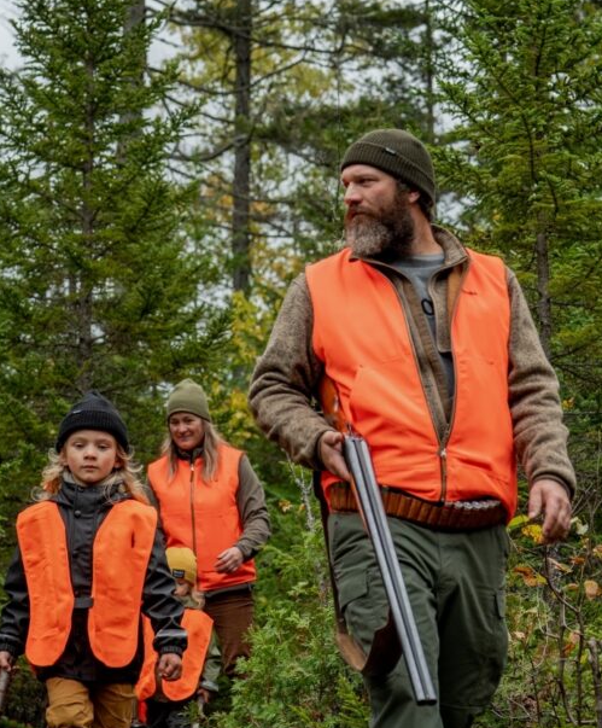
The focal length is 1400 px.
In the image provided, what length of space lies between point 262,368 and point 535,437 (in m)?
0.99

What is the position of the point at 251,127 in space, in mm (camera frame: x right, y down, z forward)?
(-791, -3768, 22510)

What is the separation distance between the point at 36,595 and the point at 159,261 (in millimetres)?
7579

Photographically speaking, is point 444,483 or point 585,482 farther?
point 585,482

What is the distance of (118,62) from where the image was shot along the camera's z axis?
42.8ft

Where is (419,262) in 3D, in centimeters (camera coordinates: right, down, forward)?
(43, -36, 507)

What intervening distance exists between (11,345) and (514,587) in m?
5.90

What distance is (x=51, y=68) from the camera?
42.0 ft

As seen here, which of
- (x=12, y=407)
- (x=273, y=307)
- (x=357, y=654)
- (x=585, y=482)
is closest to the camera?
(x=357, y=654)

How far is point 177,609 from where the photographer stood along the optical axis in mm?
5997

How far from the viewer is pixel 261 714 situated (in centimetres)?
732

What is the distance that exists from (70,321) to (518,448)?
28.0 ft

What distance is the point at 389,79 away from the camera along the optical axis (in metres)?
24.7

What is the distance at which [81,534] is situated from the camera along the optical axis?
5.93 m

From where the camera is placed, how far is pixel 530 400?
16.2ft

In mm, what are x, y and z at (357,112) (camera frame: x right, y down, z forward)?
(873, -3870, 21823)

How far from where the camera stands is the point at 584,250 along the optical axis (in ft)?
33.3

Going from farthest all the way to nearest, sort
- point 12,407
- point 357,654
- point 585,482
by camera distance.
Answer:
point 12,407
point 585,482
point 357,654

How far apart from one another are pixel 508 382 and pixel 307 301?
2.53 ft

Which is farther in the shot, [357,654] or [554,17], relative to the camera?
[554,17]

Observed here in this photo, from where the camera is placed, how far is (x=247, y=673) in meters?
8.13

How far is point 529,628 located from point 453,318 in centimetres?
245

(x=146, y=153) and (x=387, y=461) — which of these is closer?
(x=387, y=461)
